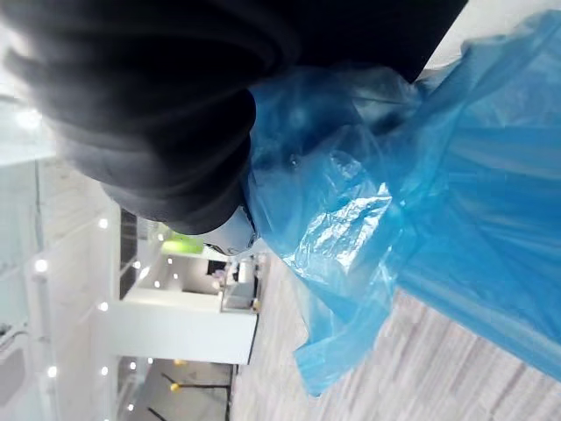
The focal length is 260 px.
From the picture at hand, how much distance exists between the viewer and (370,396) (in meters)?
1.08

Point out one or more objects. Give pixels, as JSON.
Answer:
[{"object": "bag", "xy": [421, 220]}]

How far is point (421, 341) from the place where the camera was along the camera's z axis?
3.024 ft

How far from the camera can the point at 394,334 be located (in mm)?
1027
